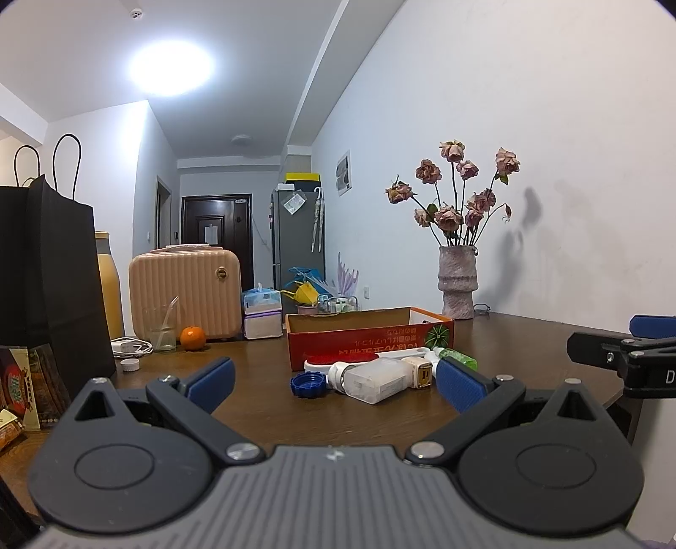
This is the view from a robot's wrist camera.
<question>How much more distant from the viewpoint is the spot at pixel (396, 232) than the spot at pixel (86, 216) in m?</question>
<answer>1.41 m</answer>
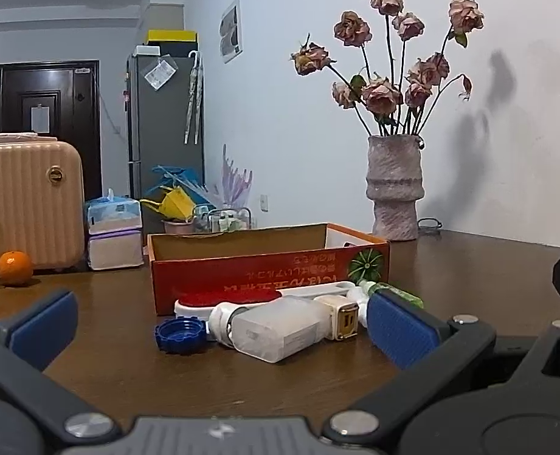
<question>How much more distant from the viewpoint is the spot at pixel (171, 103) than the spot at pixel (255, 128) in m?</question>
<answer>0.88 m</answer>
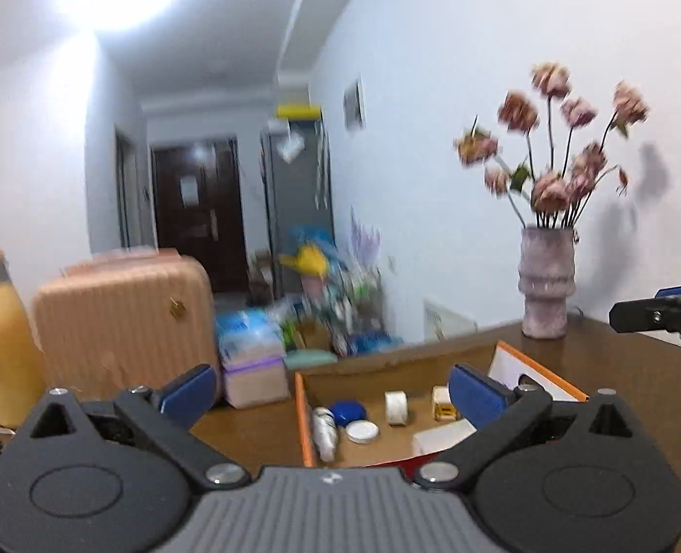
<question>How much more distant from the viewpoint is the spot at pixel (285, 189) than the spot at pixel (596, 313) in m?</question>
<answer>2.26 m</answer>
